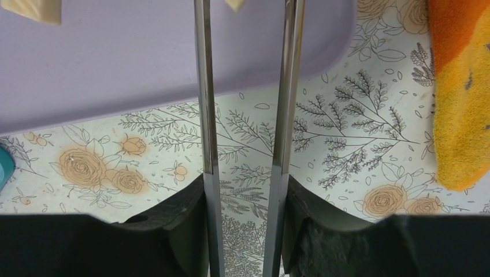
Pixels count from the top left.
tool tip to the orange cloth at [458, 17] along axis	0.07m
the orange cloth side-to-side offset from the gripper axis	0.13m to the right
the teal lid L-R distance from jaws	0.21m to the left
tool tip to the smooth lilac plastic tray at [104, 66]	0.13m
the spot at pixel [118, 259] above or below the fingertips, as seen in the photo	below
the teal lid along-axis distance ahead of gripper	0.04m
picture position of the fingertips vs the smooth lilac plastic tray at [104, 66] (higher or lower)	lower
